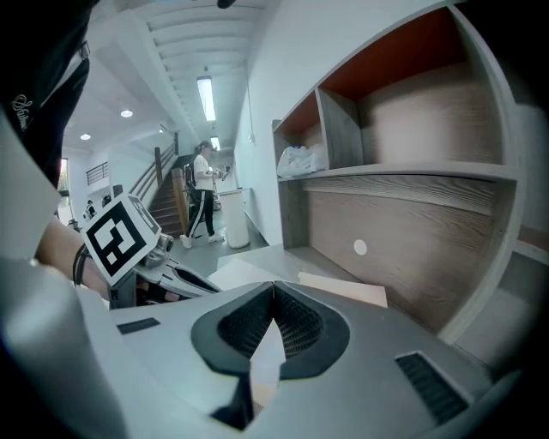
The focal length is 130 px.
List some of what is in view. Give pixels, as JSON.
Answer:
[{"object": "person", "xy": [203, 194]}]

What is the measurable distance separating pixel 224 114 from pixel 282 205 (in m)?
3.158

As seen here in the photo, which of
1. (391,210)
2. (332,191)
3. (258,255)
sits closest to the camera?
(391,210)

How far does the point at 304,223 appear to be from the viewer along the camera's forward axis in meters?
0.623

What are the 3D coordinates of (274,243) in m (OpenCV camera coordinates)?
(0.002, 0.261, 1.338)

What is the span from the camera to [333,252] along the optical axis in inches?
18.94

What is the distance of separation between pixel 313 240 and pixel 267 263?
0.244 metres

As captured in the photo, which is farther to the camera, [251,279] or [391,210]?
[251,279]

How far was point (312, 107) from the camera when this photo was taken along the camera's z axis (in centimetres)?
30.5

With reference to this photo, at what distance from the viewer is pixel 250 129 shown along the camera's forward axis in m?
1.427

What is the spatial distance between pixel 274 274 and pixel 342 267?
0.256 m

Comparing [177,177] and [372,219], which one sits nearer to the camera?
[372,219]

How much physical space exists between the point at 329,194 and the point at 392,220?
0.233m

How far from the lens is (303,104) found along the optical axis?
28.9 cm

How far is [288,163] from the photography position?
1.240ft

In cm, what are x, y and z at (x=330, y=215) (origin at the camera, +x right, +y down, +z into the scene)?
(21.3, -0.9, 46.3)

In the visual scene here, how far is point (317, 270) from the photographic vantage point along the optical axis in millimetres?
449

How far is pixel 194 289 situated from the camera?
0.131 meters
